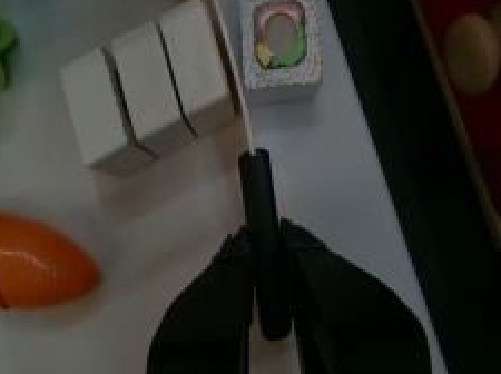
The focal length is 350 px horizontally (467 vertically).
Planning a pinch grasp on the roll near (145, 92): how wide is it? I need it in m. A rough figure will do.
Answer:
It measures about 0.02 m.
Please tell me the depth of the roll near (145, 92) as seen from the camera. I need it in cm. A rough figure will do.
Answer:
Depth: 16 cm.
